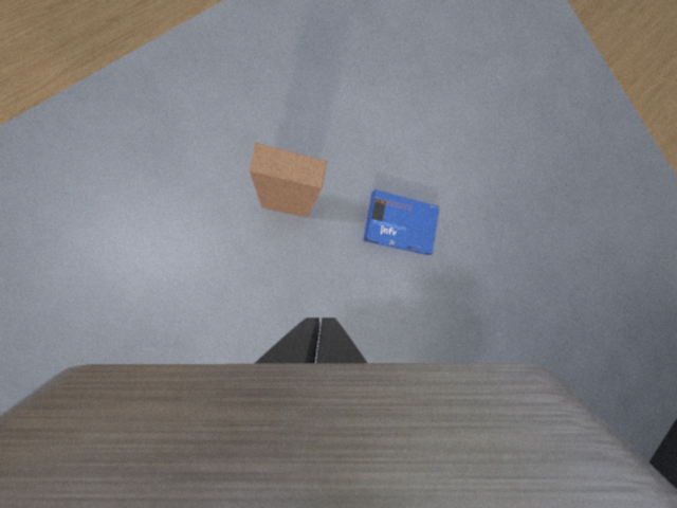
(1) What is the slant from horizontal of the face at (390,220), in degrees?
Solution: 0°.
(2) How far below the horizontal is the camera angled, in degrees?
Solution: 77°.
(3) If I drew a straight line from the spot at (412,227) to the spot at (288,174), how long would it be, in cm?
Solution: 18 cm.
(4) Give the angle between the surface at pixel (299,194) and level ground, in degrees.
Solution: 90°.
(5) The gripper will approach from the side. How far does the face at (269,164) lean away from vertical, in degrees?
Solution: 90°.
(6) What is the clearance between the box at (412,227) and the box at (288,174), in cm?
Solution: 7 cm.
